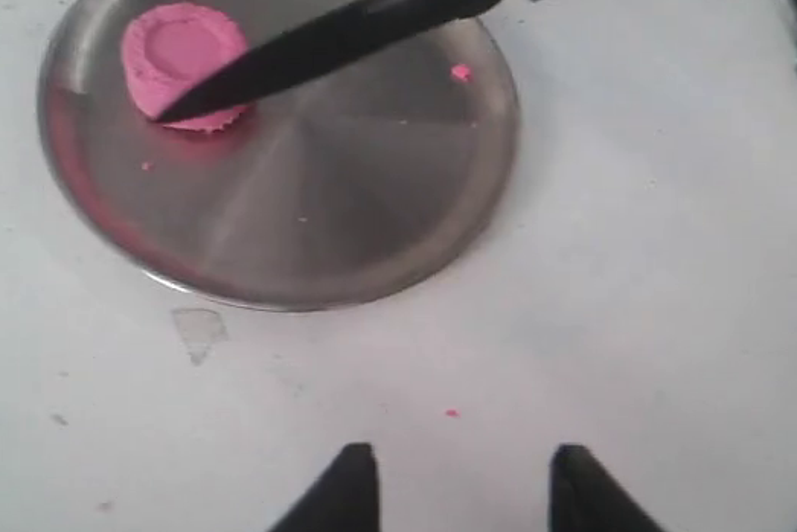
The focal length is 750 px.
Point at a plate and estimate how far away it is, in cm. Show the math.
Pixel: (354, 197)
Opposite edges: (40, 139), (517, 139)
Apparent size = 517 - 40 = 477 px
True size ≈ 25.4 cm
Depth = focal length * true size / apparent size = 750 * 25.4 / 477 = 39.9 cm
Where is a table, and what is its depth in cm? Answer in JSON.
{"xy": [451, 413], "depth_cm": 37.7}
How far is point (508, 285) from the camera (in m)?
0.41
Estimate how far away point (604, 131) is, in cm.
46.8
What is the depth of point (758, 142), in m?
0.48
